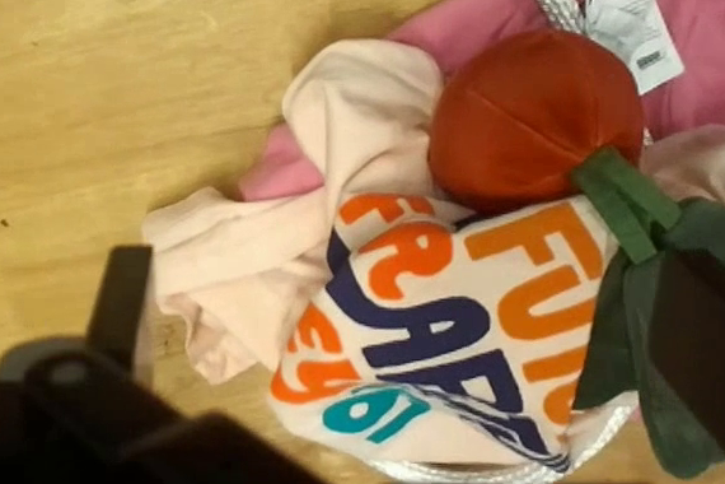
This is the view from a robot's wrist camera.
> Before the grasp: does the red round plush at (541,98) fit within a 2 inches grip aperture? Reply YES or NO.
NO
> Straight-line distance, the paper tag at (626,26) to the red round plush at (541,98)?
3.1 inches
